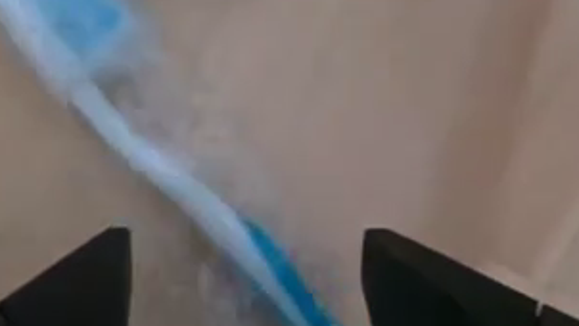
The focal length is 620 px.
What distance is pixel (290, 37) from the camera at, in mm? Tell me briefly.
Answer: The camera's distance to pixel (290, 37) comes out to 137 mm.
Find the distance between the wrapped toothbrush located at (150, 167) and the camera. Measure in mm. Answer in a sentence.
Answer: The wrapped toothbrush located at (150, 167) is at a depth of 121 mm.
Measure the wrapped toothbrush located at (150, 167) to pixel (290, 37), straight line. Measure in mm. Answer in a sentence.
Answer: The actual distance between the wrapped toothbrush located at (150, 167) and pixel (290, 37) is close to 43 mm.
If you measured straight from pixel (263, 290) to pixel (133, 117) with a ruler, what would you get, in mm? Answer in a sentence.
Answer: The segment joining pixel (263, 290) and pixel (133, 117) has a length of 43 mm.
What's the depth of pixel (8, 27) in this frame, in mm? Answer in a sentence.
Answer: Relative to the camera, pixel (8, 27) sits at a depth of 114 mm.
